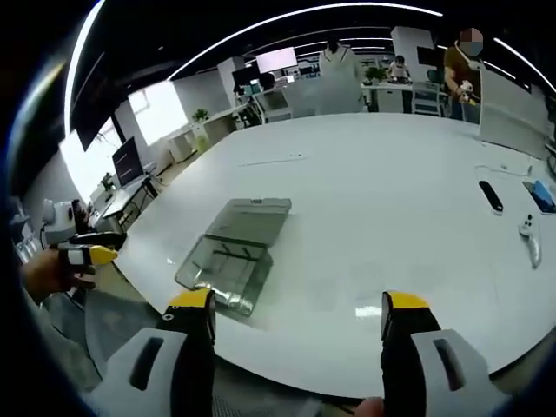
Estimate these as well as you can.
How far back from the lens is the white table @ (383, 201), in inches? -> Roughly 14.2 in
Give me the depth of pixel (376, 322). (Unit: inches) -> Roughly 7.6 in
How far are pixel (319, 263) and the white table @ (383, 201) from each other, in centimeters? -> Roughly 19.8 cm
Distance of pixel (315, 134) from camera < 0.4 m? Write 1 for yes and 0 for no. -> 0
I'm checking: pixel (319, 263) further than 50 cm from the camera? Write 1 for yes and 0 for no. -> 0
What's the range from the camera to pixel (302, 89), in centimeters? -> Roughly 105.4 cm
